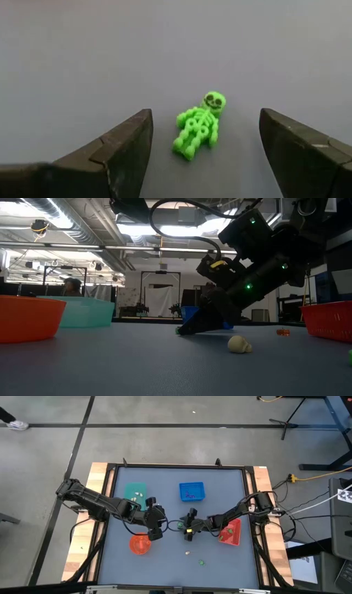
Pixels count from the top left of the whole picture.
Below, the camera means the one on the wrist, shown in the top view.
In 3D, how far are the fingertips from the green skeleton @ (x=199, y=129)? ~0.7 cm.
